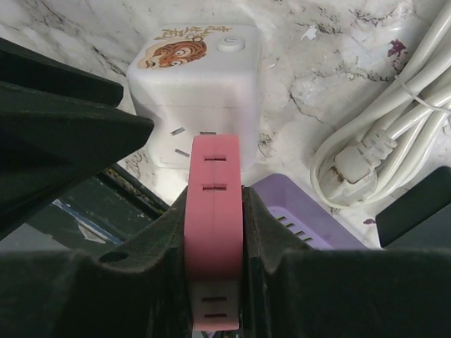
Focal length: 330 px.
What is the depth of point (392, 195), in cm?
24.7
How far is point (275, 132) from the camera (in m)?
0.220
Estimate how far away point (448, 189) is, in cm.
20.8
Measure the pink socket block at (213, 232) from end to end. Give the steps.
Actual size ≈ 6.6 cm
Opposite edges: (213, 135), (213, 330)
Size in pixels = 330 - 135 = 195 px
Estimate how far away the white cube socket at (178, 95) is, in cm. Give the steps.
Actual size ≈ 5.5 cm
Opposite edges: (131, 95), (257, 97)
Size in pixels = sqrt((257 - 131)^2 + (97 - 95)^2) = 126 px
Distance = focal length * actual size / size in pixels = 330 * 5.5 / 126 = 14.4 cm
